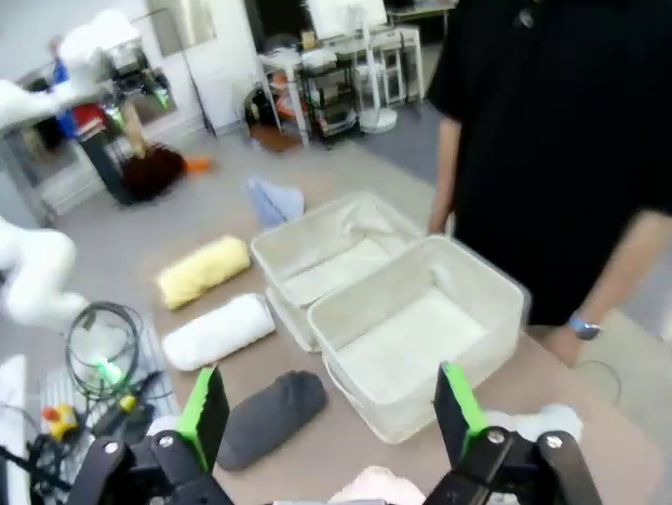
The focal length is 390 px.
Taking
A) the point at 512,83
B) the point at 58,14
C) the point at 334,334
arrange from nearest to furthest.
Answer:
the point at 512,83
the point at 334,334
the point at 58,14

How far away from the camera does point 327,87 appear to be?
296.8 centimetres

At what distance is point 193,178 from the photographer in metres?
3.389

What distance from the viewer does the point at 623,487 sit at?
1.282ft

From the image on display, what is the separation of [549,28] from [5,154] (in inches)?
168.01

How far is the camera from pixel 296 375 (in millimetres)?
603

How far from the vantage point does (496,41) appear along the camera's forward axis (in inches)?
19.47

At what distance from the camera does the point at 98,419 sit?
0.787m

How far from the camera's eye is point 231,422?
54.5cm

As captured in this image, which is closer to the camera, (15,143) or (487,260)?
(487,260)

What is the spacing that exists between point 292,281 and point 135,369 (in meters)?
0.502

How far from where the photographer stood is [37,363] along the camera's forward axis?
2004mm

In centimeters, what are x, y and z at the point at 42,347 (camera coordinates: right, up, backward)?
(-202.1, -64.6, -210.6)

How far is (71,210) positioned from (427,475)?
14.726ft

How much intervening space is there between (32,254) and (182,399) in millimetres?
462

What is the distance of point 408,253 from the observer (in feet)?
2.207

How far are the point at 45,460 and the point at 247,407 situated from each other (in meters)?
0.706

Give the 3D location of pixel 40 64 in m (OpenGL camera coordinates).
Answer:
(-2.933, 1.888, -2.764)

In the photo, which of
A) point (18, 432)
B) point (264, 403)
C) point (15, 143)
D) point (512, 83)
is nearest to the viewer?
point (512, 83)

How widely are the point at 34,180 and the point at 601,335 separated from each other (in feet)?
16.546

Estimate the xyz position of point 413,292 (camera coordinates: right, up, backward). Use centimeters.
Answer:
(14.7, -7.6, -73.3)

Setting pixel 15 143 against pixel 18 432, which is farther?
pixel 15 143

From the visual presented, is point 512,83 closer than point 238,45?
Yes
